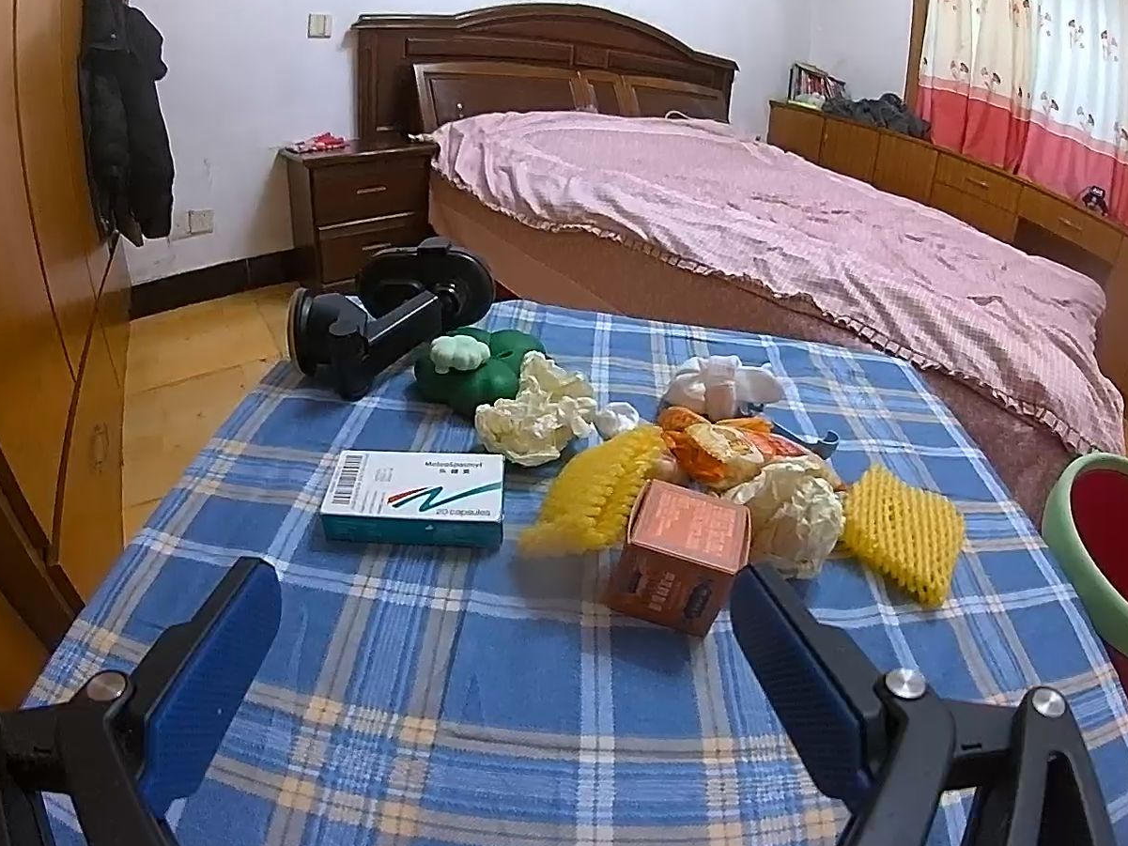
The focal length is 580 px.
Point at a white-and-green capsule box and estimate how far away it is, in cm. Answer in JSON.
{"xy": [413, 512], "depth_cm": 26.5}
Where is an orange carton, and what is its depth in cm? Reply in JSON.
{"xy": [678, 559], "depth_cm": 21.4}
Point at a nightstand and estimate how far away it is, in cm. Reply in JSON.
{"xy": [352, 209], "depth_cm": 171.7}
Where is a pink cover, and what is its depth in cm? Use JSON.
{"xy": [780, 233], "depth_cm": 103.1}
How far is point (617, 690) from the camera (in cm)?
20.8
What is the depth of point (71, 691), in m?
0.174
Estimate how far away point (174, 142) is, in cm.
157.2
